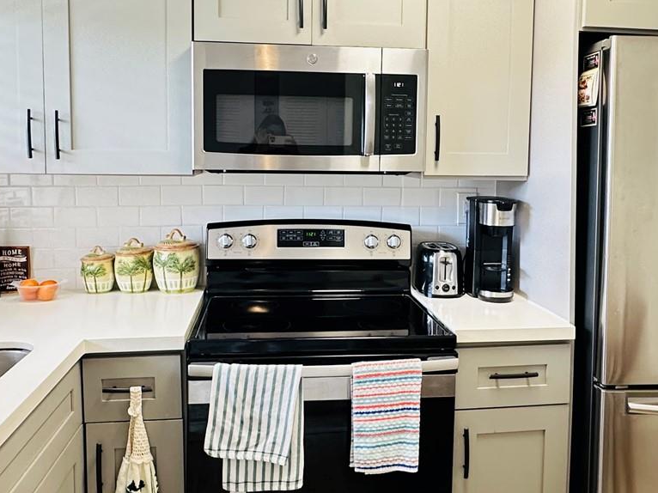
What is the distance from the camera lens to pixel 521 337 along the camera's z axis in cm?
208

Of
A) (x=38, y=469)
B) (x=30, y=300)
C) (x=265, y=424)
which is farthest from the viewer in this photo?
(x=30, y=300)

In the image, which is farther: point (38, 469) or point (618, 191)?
point (618, 191)

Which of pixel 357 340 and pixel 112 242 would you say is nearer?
pixel 357 340

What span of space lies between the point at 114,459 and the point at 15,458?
59cm

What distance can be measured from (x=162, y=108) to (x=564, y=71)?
4.32 ft

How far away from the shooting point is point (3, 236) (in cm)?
254

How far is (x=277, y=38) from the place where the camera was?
228 cm

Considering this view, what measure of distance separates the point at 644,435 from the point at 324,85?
1.49m

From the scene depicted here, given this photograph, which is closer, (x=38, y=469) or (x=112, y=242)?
(x=38, y=469)

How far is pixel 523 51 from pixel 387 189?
0.70 meters

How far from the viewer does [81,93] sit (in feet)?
7.41

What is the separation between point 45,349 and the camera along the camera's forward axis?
1786 mm

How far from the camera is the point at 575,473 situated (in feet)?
7.30

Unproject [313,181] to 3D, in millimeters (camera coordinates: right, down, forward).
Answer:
(-57, -249, 2632)

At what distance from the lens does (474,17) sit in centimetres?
237

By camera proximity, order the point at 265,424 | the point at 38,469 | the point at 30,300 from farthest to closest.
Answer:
the point at 30,300 → the point at 265,424 → the point at 38,469

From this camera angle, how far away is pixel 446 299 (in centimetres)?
246

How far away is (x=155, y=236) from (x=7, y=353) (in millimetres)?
851

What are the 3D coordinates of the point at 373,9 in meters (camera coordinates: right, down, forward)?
(0.15, -0.80, 2.31)

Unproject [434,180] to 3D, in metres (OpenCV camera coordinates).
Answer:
(0.41, -0.26, 2.68)

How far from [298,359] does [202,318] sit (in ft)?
1.44

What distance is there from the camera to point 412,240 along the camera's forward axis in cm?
269
